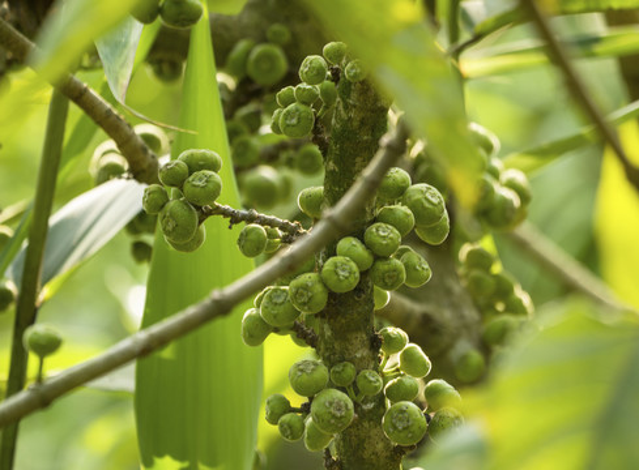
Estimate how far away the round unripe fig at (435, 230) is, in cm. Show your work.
Edge pixels: (416, 234), (448, 215)
Actual span ≈ 2.2 cm
Span in pixels = √((448 − 416)² + (234 − 215)²) = 37 px
Focal length ≈ 2540 px
Depth = focal length × actual span / span in pixels = 2540 × 2.2 / 37 = 151.0 cm
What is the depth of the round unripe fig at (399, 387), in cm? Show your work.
Edge pixels: (384, 389), (419, 389)
Actual span ≈ 2.1 cm
Span in pixels = 419 − 384 = 35 px
Depth = focal length × actual span / span in pixels = 2540 × 2.1 / 35 = 152.4 cm
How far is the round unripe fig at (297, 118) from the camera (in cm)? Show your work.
Edge pixels: (296, 102), (297, 139)
Actual span ≈ 2.2 cm
Span in pixels = √((297 − 296)² + (139 − 102)²) = 37 px
Depth = focal length × actual span / span in pixels = 2540 × 2.2 / 37 = 151.0 cm
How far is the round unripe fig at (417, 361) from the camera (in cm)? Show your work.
Edge pixels: (415, 344), (415, 377)
Actual span ≈ 2.0 cm
Span in pixels = 377 − 344 = 33 px
Depth = focal length × actual span / span in pixels = 2540 × 2.0 / 33 = 153.9 cm
